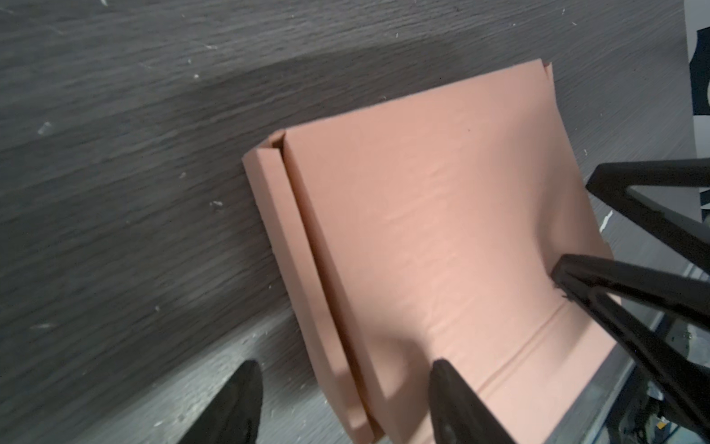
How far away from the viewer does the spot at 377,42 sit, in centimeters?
around 14.7 cm

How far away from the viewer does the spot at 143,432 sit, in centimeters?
around 10.7 cm

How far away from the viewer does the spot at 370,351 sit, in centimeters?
around 9.2 cm

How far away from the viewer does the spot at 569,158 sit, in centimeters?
around 15.0 cm

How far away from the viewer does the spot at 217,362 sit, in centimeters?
around 11.9 cm

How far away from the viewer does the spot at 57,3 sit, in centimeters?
around 8.5 cm

